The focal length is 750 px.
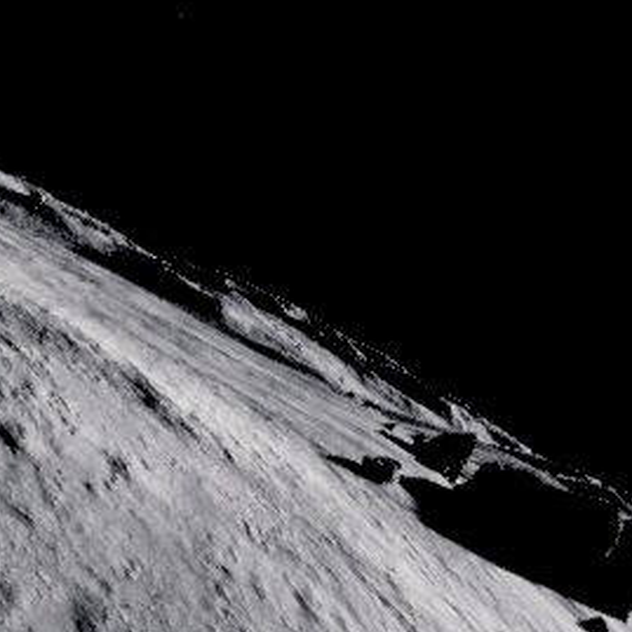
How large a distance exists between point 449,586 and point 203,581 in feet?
59.8

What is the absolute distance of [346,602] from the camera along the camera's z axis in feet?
57.6

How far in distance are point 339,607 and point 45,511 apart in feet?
26.4

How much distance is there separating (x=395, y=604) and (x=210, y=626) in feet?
34.6

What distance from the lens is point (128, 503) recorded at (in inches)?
550

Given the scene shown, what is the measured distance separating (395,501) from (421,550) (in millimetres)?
7884

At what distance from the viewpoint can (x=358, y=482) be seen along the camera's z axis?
37.4m

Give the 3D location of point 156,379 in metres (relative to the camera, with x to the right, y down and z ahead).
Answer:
(-6.42, 2.61, 29.28)

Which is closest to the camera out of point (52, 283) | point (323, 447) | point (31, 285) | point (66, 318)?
point (66, 318)

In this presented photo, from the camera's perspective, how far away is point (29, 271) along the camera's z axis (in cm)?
5339

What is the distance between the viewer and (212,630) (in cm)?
1159

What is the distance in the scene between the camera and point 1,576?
905 centimetres

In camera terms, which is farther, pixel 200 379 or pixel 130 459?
pixel 200 379

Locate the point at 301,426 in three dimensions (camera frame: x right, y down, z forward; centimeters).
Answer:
(-110, 703, 4691)

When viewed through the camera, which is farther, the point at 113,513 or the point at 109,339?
the point at 109,339

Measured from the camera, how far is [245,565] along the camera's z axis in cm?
1532

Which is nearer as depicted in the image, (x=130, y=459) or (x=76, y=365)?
(x=130, y=459)

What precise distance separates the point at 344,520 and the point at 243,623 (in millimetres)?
14419

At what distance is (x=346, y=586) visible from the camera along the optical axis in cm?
1875

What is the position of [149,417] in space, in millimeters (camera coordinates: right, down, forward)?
(-4964, 3045, 21581)

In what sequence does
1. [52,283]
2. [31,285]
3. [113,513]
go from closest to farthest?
[113,513] → [31,285] → [52,283]

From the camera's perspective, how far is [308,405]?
72147mm

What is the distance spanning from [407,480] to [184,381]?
23.7 meters
